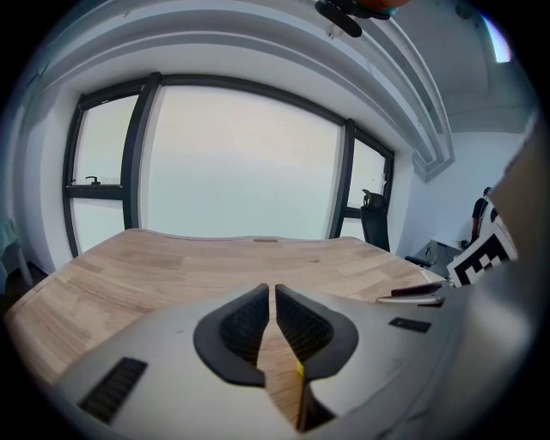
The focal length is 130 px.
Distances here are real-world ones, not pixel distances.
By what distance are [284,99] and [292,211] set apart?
90.0 cm

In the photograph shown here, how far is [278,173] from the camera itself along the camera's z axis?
3.070 feet

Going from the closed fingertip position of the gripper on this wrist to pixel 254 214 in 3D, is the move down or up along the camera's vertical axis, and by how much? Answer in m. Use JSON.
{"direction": "up", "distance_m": 0.058}

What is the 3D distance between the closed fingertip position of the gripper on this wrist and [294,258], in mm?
386

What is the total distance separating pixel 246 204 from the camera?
914mm

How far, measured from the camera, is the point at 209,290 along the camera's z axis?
25.4cm

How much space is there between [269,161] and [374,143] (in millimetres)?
1201

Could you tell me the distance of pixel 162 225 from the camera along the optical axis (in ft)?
2.50

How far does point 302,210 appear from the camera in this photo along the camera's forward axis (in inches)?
42.03

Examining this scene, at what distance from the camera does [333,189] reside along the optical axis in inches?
43.87

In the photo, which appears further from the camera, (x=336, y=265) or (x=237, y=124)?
(x=237, y=124)

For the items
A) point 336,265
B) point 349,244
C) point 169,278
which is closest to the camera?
point 169,278

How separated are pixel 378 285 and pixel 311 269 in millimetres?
230

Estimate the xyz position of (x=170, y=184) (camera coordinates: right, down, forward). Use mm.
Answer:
(-689, -207, 727)

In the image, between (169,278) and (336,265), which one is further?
(336,265)

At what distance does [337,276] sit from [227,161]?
880 mm

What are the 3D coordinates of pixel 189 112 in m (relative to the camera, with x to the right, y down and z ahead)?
(-0.571, -0.707, 0.652)

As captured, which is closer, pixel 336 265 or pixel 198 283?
pixel 198 283

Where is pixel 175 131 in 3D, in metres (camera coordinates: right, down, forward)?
(-0.654, -0.567, 0.656)

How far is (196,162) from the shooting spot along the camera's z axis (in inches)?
29.61

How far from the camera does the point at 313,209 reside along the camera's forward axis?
1.10 m

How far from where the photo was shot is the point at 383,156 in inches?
48.29

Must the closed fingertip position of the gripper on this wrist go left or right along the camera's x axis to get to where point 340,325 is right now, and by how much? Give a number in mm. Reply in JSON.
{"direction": "right", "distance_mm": 25}

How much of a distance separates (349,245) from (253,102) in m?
1.16

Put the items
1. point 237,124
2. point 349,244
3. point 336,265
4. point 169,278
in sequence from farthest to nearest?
point 237,124
point 349,244
point 336,265
point 169,278

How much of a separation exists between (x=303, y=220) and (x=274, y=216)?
0.885ft

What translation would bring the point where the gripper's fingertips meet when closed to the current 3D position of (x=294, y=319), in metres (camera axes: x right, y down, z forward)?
(0.007, 0.021, -0.034)
